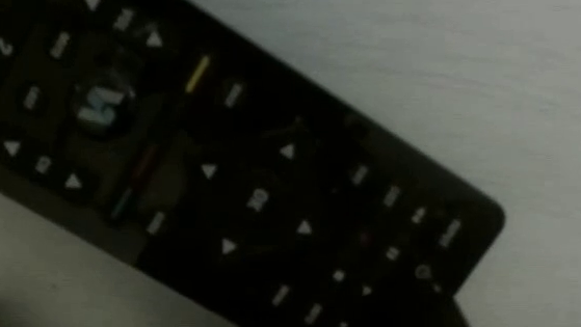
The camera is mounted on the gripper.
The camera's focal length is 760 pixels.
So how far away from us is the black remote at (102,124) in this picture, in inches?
6.2

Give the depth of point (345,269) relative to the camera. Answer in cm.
16.8

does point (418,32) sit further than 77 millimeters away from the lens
Yes

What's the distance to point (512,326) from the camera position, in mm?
203

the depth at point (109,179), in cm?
16.0

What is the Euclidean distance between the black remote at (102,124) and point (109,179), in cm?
1.2

